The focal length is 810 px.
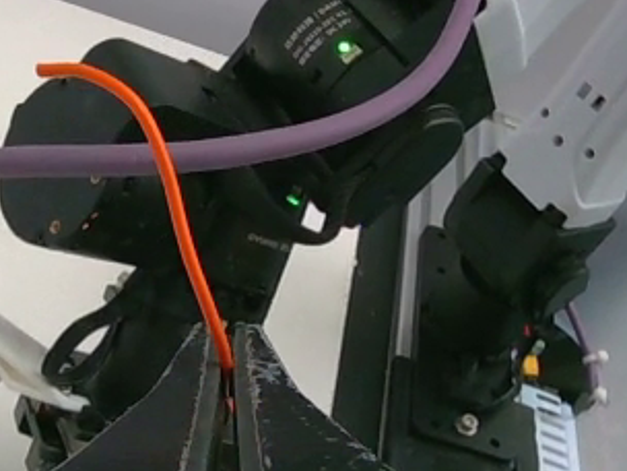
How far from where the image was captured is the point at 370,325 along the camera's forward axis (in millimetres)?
575

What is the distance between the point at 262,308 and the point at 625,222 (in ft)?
1.775

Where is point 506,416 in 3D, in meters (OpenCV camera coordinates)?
(0.126, 0.119, 0.544)

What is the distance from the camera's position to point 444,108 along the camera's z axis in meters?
0.275

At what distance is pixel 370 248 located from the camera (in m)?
0.630

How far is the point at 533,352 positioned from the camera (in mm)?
600

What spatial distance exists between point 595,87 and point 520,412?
224 millimetres

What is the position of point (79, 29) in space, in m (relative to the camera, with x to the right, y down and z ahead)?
(-0.212, -0.185, 0.717)

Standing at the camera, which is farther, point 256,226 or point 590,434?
point 590,434

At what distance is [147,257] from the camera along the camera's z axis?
0.878 ft

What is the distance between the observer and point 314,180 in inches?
10.84

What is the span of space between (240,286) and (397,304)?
0.308 meters

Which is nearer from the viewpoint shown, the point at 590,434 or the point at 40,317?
the point at 40,317

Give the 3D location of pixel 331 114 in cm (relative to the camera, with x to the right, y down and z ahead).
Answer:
(0.5, -3.8, 25.8)

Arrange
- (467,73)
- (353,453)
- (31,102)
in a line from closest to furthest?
(353,453) < (31,102) < (467,73)

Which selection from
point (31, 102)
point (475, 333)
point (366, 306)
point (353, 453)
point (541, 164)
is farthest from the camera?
point (366, 306)

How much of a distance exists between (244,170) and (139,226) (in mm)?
40

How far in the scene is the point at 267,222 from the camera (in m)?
0.285

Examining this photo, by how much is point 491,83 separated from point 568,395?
0.358 meters

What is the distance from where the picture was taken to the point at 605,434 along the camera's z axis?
56.7cm

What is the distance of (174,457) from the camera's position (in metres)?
0.084

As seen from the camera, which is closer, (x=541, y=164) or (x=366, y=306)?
(x=541, y=164)

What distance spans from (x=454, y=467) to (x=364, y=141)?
0.987ft
